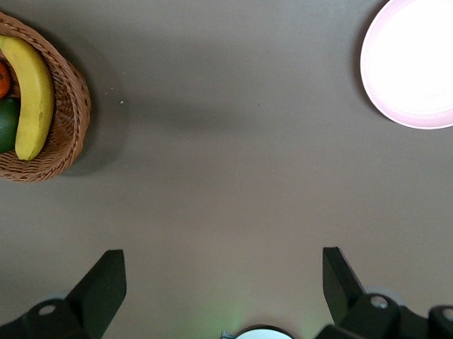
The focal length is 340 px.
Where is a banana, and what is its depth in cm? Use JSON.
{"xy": [29, 65], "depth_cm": 46.8}
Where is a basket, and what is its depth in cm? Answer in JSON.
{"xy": [62, 149], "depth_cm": 52.7}
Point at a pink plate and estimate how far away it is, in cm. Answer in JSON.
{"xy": [440, 56], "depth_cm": 44.8}
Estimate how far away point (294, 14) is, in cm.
45.8
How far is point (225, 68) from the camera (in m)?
0.491
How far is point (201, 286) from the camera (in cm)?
62.6
